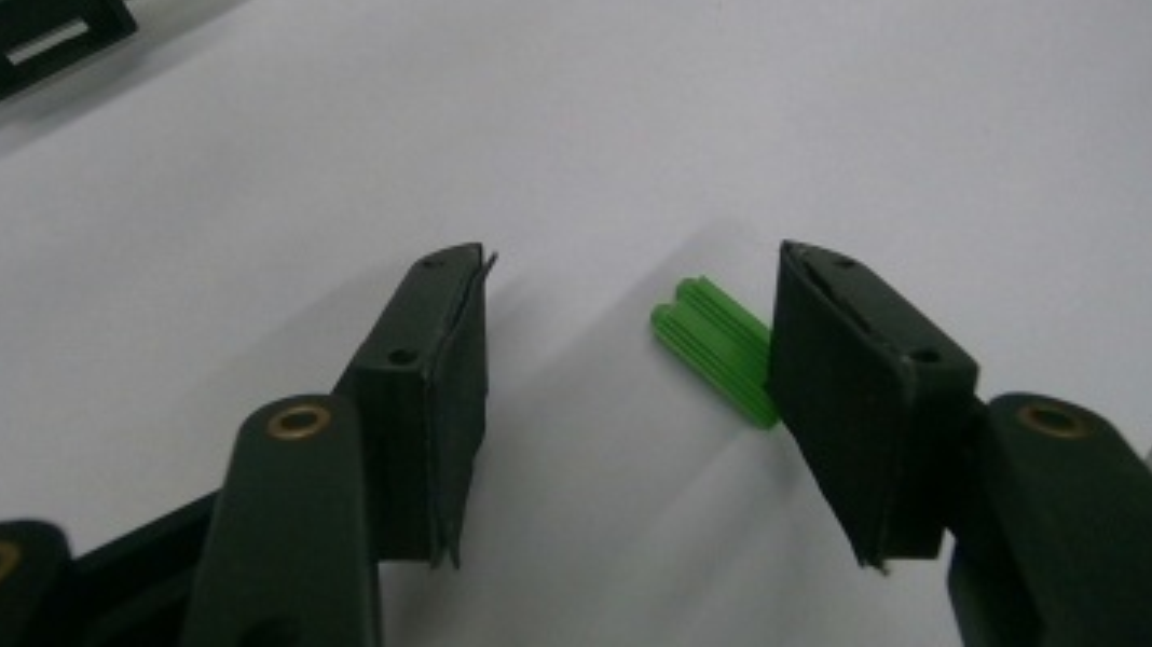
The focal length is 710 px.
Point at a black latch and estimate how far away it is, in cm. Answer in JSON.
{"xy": [27, 24], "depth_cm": 11.3}
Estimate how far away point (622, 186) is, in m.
0.13
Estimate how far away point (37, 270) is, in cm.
10.9
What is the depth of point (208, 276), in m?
0.11
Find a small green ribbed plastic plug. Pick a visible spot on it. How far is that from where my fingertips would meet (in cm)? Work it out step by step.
Where the fingertips would meet: pixel (620, 305), depth ≈ 11.4 cm
Small green ribbed plastic plug: pixel (713, 347), depth ≈ 11.2 cm
Forward = object depth - fingertip depth = 11.2 - 11.4 = -0.2 cm
Right of the fingertips ≈ 1.5 cm
Down from the fingertips ≈ 0.7 cm
Total distance = sqrt(forward^2 + right^2 + down^2) = sqrt((-0.2)^2 + 1.5^2 + 0.7^2) = 1.7 cm
